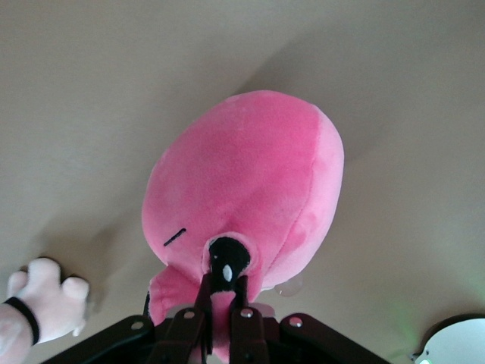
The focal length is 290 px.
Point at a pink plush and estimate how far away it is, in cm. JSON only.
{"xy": [248, 181], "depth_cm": 17.8}
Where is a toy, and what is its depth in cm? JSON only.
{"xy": [42, 309], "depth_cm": 40.9}
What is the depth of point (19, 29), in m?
0.300
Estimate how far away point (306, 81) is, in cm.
31.7
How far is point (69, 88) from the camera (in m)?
0.327
